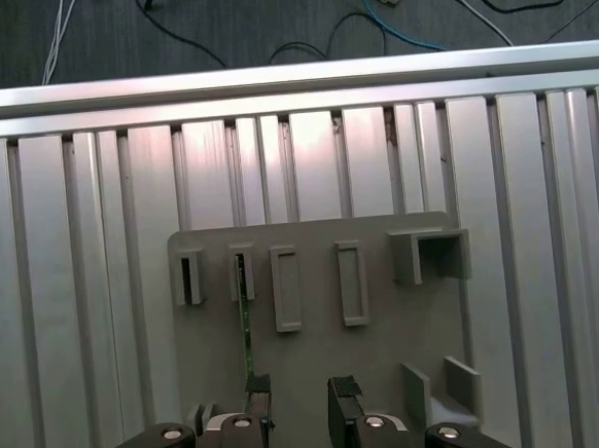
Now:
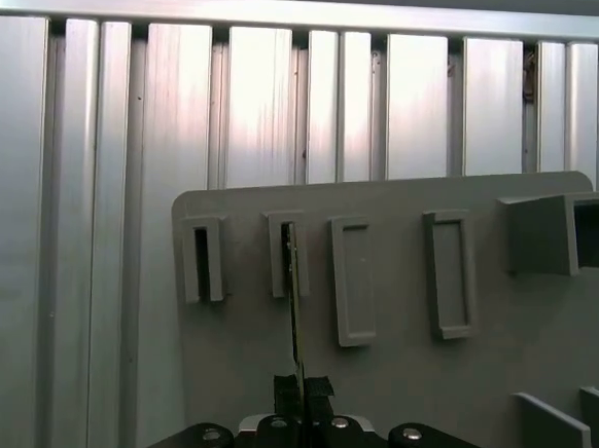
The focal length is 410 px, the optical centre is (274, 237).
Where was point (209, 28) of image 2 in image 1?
[168, 127]
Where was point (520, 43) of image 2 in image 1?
[380, 108]
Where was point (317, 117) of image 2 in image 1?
[247, 176]
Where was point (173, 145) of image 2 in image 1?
[153, 207]
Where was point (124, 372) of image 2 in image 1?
[138, 362]
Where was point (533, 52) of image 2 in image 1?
[391, 112]
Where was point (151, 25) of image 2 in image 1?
[129, 130]
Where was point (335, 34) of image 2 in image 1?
[253, 119]
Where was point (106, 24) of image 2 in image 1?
[99, 133]
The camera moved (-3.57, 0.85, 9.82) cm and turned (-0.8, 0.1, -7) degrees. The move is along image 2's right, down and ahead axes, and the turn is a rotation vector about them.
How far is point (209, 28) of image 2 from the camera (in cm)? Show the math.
Match in image 1: (168, 127)
Lens distortion: small
Corrected for the turn = (168, 127) rotated by (0.8, -0.1, 7) degrees = (181, 109)
Parallax in y = 109 − 28 = 81 px
Pixels from centre = 109 − 237 = -128 px
Depth = (focal length × move down − pixels from centre × move ahead) ÷ parallax = (410 × 0.85 − (-128) × 9.82) ÷ 81 = (348.5 − (-1256.96)) ÷ 81 = 1605.46 ÷ 81 = 19.8 cm
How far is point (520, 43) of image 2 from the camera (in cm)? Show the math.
Match in image 1: (380, 108)
Lens distortion: small
Corrected for the turn = (380, 108) rotated by (0.8, -0.1, 7) degrees = (395, 116)
Parallax in x = 395 − 520 = -125 px
Pixels from centre = 395 − 274 = 121 px
Depth = (focal length × move right − pixels from centre × move ahead) ÷ parallax = (410 × (-3.57) − 121 × 9.82) ÷ (-125) = (-1463.7 − 1188.22) ÷ (-125) = -2651.92 ÷ (-125) = 21.2 cm
